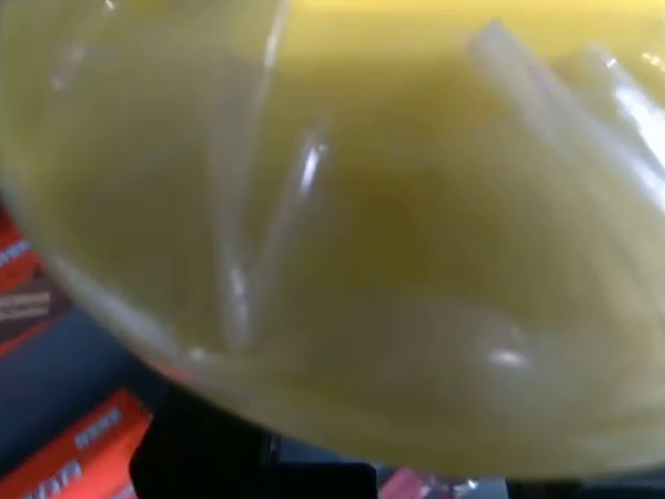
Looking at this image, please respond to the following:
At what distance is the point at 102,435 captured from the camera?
0.795ft

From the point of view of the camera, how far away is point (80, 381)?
36.3 centimetres

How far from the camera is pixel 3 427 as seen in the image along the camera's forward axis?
34.7 centimetres

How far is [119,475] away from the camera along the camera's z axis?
23.4 cm

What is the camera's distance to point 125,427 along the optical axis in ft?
0.802

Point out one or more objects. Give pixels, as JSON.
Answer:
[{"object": "yellow lid", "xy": [432, 212]}]
